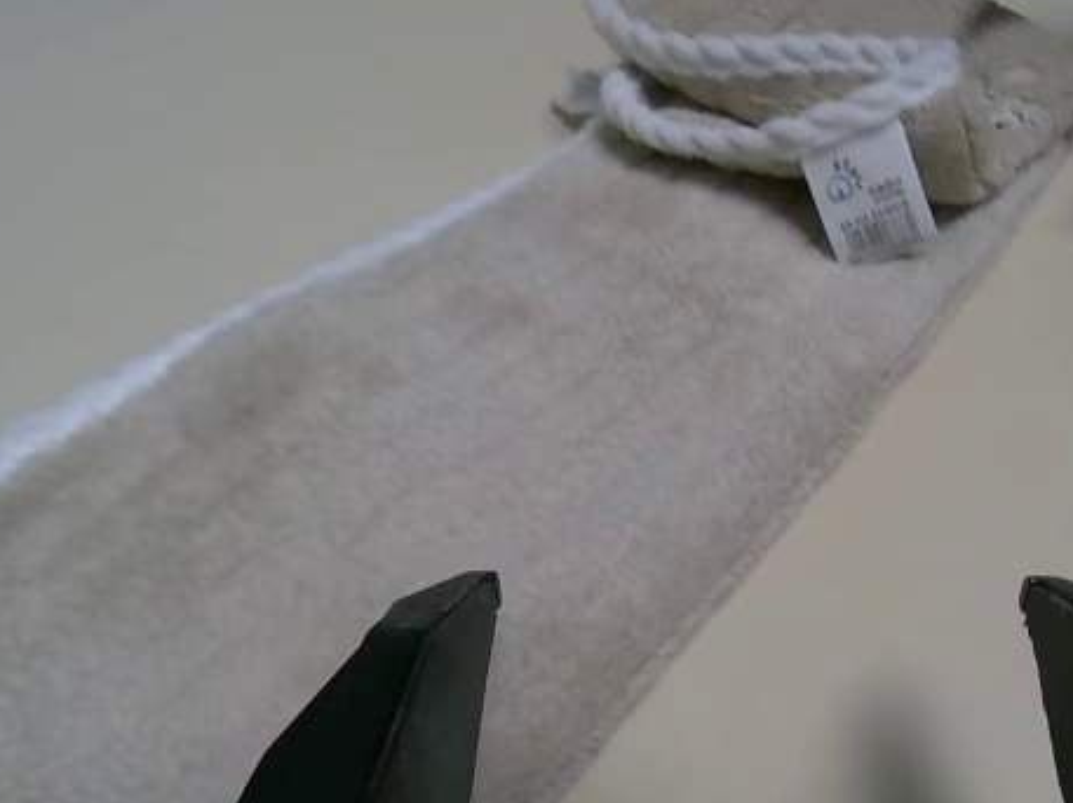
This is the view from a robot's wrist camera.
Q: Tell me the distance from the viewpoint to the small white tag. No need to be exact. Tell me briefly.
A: Approximately 9 inches.
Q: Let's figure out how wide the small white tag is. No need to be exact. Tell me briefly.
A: Maybe 1 inch.
